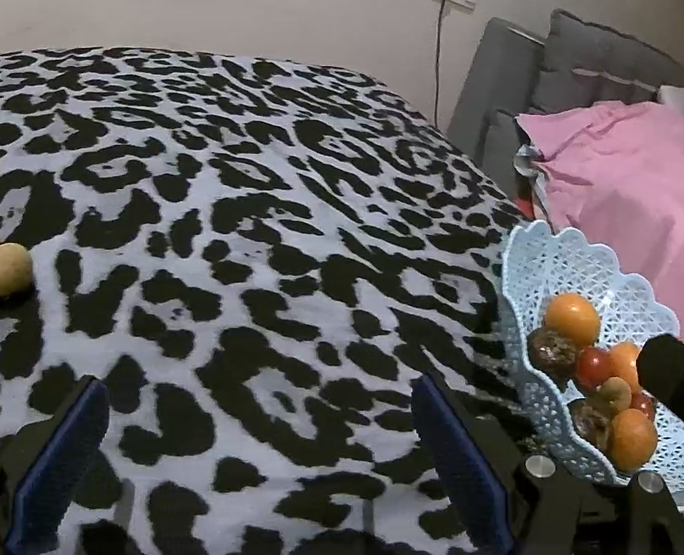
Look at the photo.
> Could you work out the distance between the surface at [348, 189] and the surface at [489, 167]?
Close to 1159 mm.
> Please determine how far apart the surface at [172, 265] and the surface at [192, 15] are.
Best guess: 1017 mm.
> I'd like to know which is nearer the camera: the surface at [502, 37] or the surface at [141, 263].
The closer one is the surface at [141, 263].
